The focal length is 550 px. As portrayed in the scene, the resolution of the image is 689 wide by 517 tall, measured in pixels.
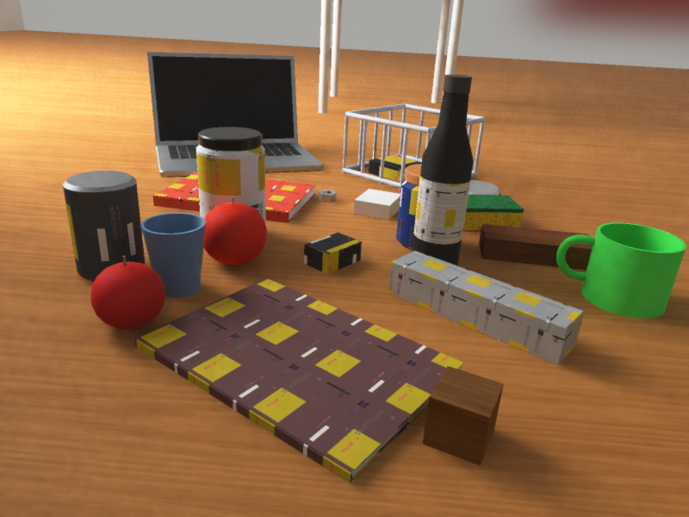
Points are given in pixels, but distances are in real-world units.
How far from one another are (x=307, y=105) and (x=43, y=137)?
85.3 cm

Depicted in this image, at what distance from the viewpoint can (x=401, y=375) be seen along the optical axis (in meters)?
0.467

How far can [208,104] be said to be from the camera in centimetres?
118.1

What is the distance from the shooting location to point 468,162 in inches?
24.73

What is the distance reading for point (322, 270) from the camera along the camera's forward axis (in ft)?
2.176

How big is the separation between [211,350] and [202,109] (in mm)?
823

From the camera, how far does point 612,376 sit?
0.496 metres

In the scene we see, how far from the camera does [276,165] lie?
41.96 inches

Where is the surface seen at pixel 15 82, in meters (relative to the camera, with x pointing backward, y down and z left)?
(-1.978, -0.637, 1.189)

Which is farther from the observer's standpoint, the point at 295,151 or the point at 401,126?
the point at 295,151

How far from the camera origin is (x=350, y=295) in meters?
0.615

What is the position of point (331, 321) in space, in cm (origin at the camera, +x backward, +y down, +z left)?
(-54.1, 6.3, 1.3)

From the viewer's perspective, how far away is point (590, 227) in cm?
86.5

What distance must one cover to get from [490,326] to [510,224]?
1.038 ft

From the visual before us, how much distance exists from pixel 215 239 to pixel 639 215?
2.352ft

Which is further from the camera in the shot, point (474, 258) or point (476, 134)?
point (476, 134)

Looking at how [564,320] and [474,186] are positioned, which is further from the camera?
[474,186]
